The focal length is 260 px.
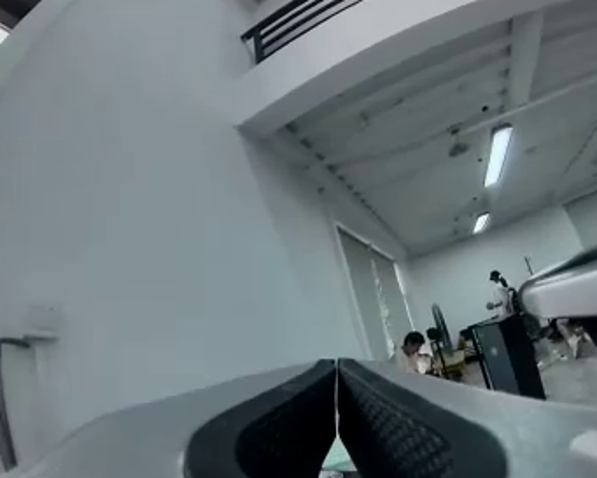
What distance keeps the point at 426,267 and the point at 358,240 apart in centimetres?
194.7

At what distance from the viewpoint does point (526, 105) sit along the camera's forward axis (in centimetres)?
160.9

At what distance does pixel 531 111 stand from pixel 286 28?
258.7 cm

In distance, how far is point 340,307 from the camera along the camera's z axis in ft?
6.31

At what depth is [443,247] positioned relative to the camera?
4.55m

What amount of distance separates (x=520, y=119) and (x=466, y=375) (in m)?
3.81

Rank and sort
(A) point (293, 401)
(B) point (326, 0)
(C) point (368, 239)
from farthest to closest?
(C) point (368, 239) > (B) point (326, 0) > (A) point (293, 401)

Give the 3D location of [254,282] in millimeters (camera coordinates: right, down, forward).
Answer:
(-204, 202, 1222)

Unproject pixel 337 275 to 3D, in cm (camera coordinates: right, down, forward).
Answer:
(30.6, 29.9, 210.2)

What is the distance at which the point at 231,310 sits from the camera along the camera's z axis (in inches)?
40.98

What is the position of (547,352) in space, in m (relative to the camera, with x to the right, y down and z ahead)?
(3.790, 1.852, 2.867)

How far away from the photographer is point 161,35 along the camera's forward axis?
3.844 ft

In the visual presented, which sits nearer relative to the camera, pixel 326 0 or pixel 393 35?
pixel 393 35

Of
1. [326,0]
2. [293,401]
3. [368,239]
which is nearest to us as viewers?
[293,401]

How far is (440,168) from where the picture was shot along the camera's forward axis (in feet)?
9.27

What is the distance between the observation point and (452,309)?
13.886ft

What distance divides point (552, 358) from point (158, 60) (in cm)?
534.5

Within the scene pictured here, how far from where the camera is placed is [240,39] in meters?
2.12

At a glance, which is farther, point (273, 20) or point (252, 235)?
point (273, 20)

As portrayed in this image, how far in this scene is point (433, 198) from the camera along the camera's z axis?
351.1 cm

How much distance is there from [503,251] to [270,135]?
4625 millimetres

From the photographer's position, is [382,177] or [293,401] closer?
[293,401]

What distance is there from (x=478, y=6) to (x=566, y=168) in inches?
173.57
